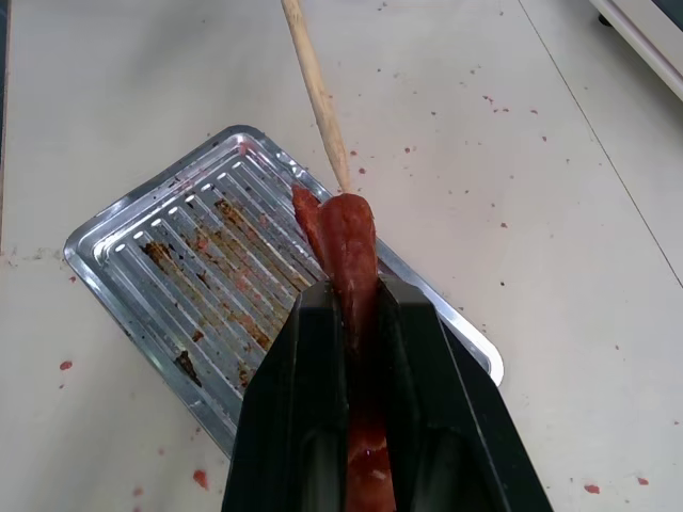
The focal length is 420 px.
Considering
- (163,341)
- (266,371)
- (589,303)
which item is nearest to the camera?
(266,371)

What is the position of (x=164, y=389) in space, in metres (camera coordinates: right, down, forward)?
(-0.084, 0.067, 0.208)

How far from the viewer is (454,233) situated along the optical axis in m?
0.272

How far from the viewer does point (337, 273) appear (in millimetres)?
89

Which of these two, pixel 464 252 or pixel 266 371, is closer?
pixel 266 371

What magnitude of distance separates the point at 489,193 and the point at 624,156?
11.0 cm

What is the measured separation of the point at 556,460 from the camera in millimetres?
224

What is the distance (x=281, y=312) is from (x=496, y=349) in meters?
0.120

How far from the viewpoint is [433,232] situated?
10.71 inches

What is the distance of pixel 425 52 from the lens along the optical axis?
33.4 centimetres

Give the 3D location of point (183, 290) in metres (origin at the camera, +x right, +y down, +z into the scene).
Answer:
(-0.081, 0.019, 0.224)

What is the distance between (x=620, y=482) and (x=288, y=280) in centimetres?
20.7

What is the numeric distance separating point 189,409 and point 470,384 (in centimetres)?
17.1

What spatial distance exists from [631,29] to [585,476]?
308mm

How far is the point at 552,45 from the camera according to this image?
13.40 inches

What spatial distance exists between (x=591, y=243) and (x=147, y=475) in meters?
0.288

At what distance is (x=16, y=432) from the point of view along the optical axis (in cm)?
19.3

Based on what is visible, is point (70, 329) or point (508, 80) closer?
point (70, 329)

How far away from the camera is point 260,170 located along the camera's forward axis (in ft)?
0.847

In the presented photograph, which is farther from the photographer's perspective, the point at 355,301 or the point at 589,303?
the point at 589,303

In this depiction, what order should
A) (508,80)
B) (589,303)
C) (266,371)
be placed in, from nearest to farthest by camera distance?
(266,371), (589,303), (508,80)

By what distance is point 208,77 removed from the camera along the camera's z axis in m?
0.297

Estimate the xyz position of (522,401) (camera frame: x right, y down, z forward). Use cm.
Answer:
(10.4, 8.1, 23.3)
